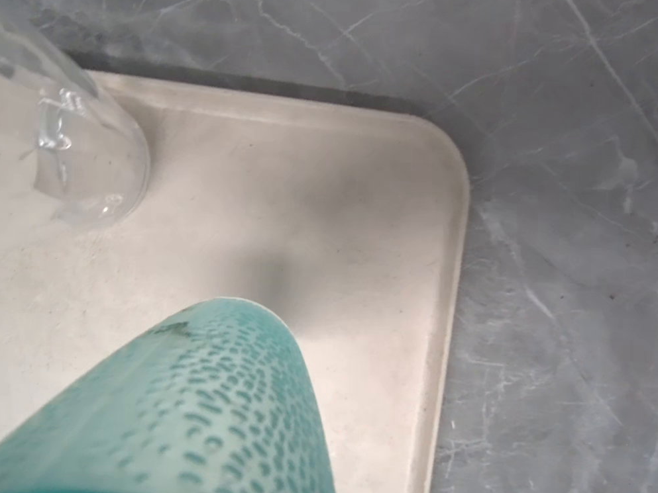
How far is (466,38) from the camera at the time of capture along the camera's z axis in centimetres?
22.8

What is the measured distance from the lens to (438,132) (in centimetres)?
21.3

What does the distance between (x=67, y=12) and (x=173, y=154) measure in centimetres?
8.1

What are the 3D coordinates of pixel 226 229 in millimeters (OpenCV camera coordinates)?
(-51, -7, 226)

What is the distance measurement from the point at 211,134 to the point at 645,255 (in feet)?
0.76

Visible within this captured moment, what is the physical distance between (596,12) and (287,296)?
20.3cm

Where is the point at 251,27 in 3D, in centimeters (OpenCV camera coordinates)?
(-3.7, -10.0, 22.6)

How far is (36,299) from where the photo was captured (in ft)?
0.74

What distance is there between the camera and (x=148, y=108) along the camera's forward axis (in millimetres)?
223

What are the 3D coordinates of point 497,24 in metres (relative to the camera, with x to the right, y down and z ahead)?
(0.084, -0.102, 0.228)

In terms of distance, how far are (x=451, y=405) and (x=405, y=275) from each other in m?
0.07

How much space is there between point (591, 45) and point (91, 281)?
0.899 feet

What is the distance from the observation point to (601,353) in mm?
235

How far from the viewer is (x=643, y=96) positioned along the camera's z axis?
230mm

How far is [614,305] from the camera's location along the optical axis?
0.767 feet

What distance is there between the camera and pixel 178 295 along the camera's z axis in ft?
0.74

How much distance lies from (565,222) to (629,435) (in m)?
0.12

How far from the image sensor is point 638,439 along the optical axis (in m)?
0.24
